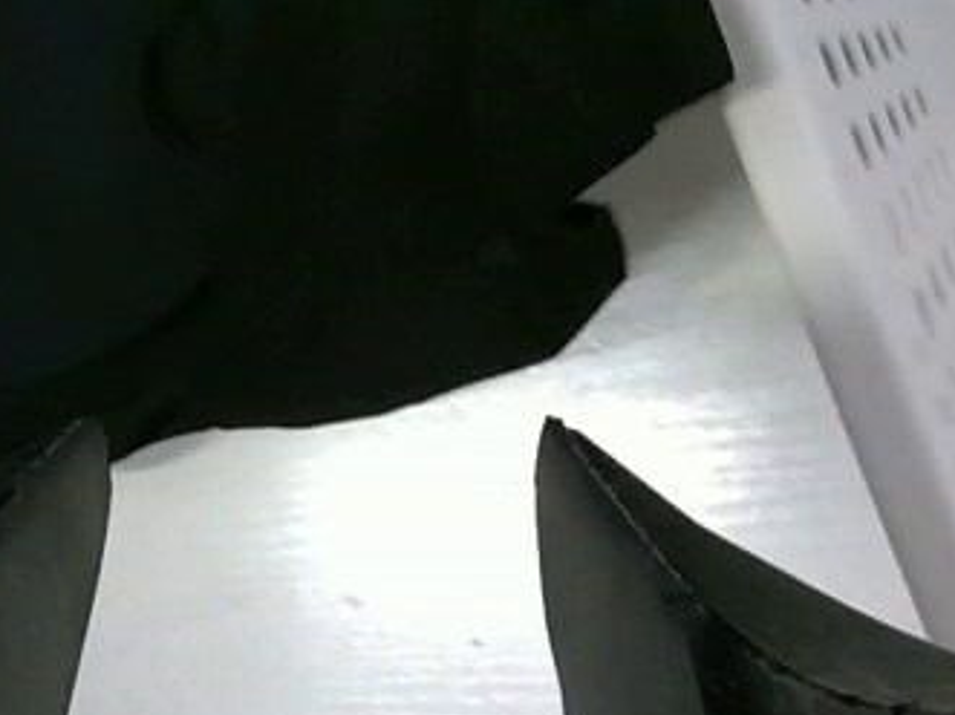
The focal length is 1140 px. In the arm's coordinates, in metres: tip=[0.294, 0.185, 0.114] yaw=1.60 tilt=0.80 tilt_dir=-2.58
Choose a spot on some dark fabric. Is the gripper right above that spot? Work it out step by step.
Dark fabric: pixel (171, 131)
Where the gripper would land: (529, 330)
Gap right in the picture: about -0.072 m
Gap up in the picture: about 0.037 m
Picture right, in the arm's axes = (cos(yaw), sin(yaw)) = (cos(1.60), sin(1.60)) = (-0.029, 1.000)
Picture up, in the arm's axes = (-sin(yaw), cos(yaw)) = (-1.000, -0.029)
Move = gap right * picture right + gap up * picture up = -0.072 * (-0.029, 1.000) + 0.037 * (-1.000, -0.029) = (-0.035, -0.073) m
New position = tip + move = (0.294, 0.185) + (-0.035, -0.073) = (0.259, 0.112) m
Distance to move = sqrt((-0.035)^2 + (-0.073)^2) = 0.081 m
Lined up (within 0.02 m)? 0.081 >= 0.02, so no
